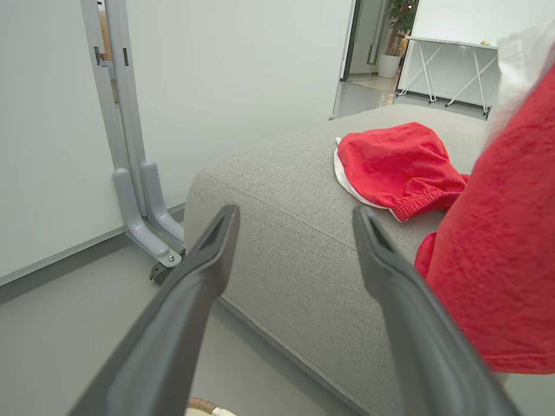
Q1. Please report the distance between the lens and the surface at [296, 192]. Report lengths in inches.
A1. 16.7 in from the camera.

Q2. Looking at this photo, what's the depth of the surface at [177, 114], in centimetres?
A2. Looks like 74.1 cm.

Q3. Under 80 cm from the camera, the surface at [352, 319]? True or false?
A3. True.

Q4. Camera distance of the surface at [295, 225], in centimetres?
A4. Somewhere near 39.1 cm.

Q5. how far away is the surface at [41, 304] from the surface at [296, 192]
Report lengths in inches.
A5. I'd say 24.2 in.

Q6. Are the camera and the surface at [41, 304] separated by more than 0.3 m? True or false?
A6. True.

